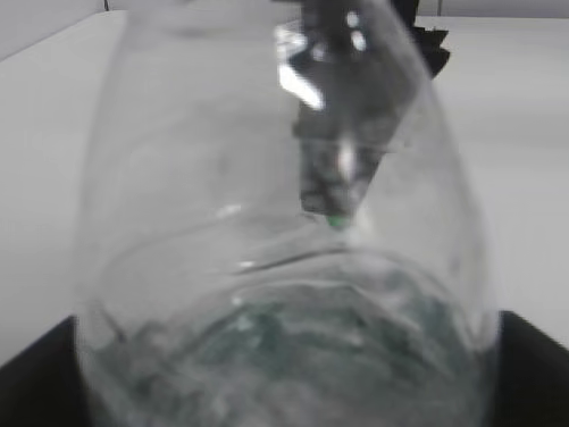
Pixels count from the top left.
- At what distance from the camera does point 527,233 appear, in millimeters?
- The camera is 263 millimeters from point 527,233.
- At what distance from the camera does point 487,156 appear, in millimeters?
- The camera is 325 millimeters from point 487,156.
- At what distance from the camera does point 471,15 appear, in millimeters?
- The camera is 601 millimeters from point 471,15.
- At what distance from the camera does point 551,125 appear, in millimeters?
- The camera is 356 millimeters from point 551,125.
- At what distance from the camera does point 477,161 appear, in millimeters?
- The camera is 321 millimeters from point 477,161.
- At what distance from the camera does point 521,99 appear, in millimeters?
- The camera is 390 millimeters from point 521,99.
